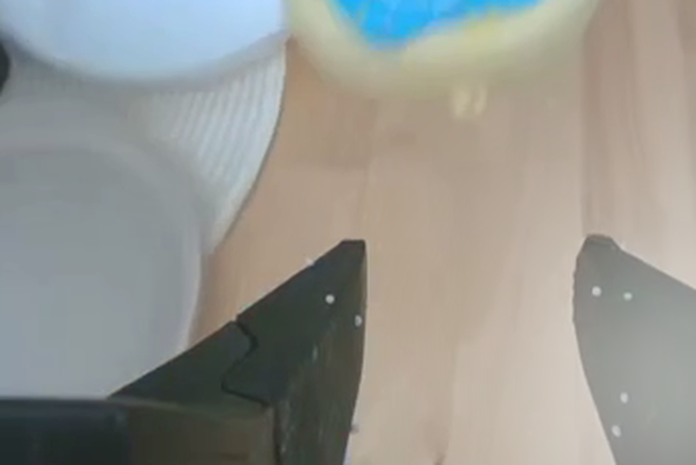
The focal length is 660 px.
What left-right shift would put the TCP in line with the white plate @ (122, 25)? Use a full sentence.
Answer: The off-center distance of the white plate @ (122, 25) from the gripper centerline is 5.9 inches left.
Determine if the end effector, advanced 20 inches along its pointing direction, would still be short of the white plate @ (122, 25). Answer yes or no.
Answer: no
